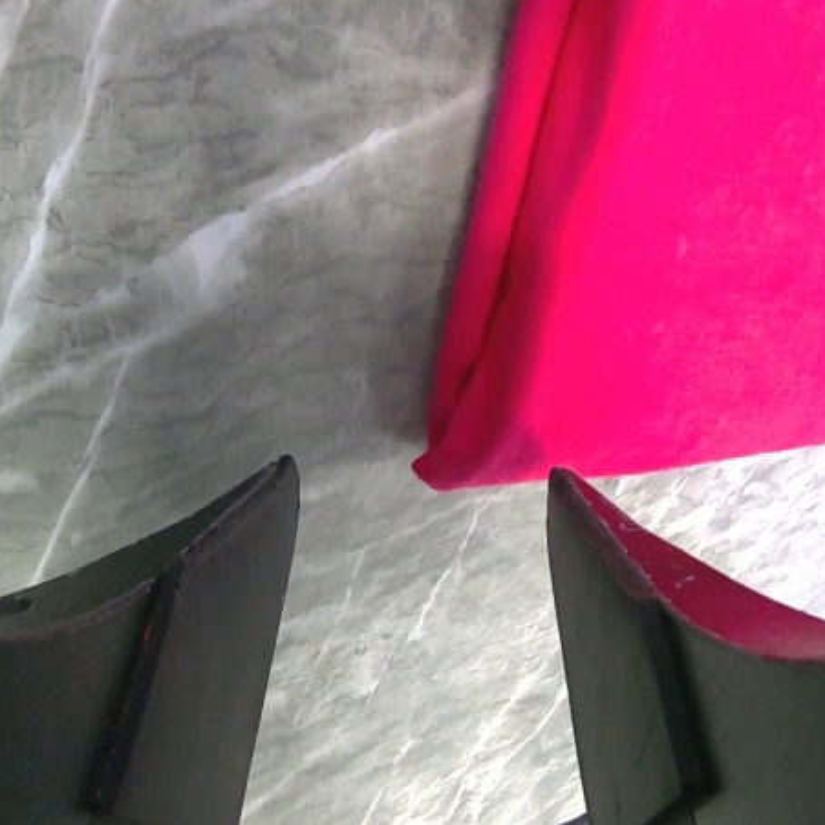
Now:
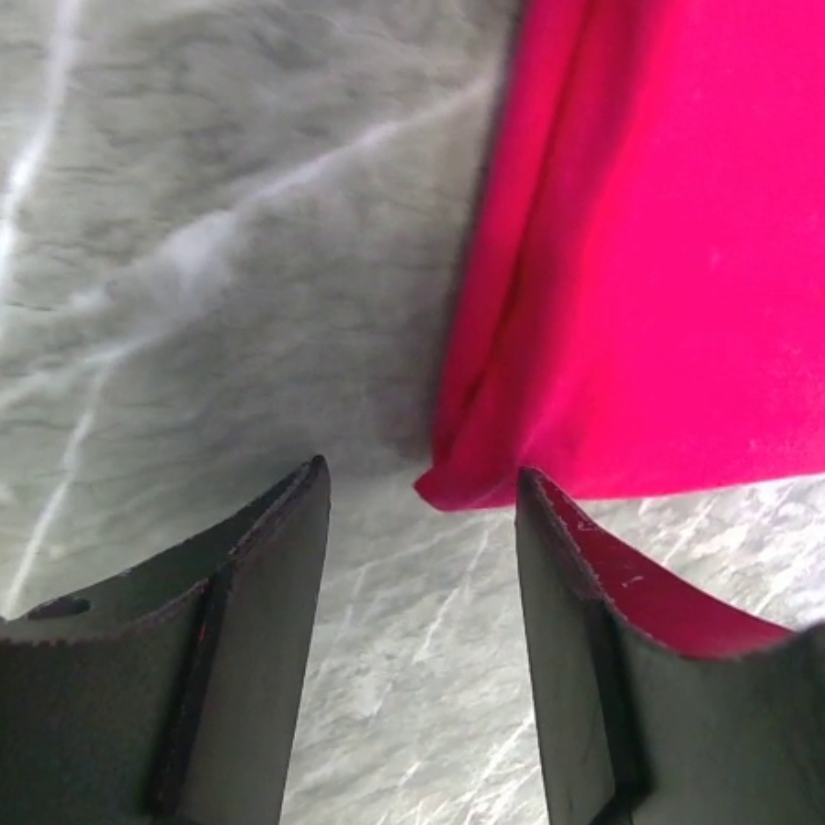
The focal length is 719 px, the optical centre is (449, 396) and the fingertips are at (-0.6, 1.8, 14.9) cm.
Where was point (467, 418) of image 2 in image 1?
[460, 404]
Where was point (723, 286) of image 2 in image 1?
[691, 277]
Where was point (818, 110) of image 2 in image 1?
[772, 116]
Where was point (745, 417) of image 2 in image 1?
[714, 399]
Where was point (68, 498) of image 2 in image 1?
[89, 486]
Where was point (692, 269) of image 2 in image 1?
[662, 260]
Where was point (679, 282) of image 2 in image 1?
[652, 274]
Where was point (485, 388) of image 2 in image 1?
[477, 376]
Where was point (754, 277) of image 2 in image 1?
[718, 268]
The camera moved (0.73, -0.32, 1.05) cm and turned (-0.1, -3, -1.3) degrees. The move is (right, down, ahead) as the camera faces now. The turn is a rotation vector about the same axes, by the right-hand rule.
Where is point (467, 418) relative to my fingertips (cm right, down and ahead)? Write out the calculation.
Match in image 1: (460, 404)
Lens distortion: small
Without the rotation = (460, 404) rotated by (0.1, 3, 1.3) degrees = (498, 403)
Disparity in x = 498 - 467 = 31 px
Pixels from centre = 498 - 449 = 49 px
Depth = (focal length × move right - pixels from centre × move ahead) / disparity = (719 × 0.73 - 49 × 1.05) / 31 = (524.87 - 51.45) / 31 = 473.42 / 31 = 15.3 cm
Right of the camera = (x - centre x) × depth / focal length = (467 - 449) × 15.3 / 719 = 0.4 cm
Down from the camera = (y - centre y) × depth / focal length = (418 - 396) × 15.3 / 719 = 0.5 cm
Offset = (right, down, depth) - fingertips = (0.4, 0.5, 15.3) - (-0.6, 1.8, 14.9) = (1.0, -1.3, 0.4) cm
Would closing now pinch that exact spot? maybe
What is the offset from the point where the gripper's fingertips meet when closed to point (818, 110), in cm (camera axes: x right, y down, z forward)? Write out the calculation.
Match in image 1: (772, 116)
Lens distortion: small
Without the rotation = (772, 116) rotated by (0.1, 3, 1.3) degrees = (825, 115)
Disparity in x = 825 - 818 = 7 px, too small to triangulate
Depth by eye ≈ 15.7 cm
Right of the camera ≈ 8.2 cm
Down from the camera ≈ -6.3 cm
Offset = (right, down, depth) - fingertips = (8.2, -6.3, 15.7) - (-0.6, 1.8, 14.9) = (8.8, -8.1, 0.8) cm
Would closing now pinch that exact spot? no
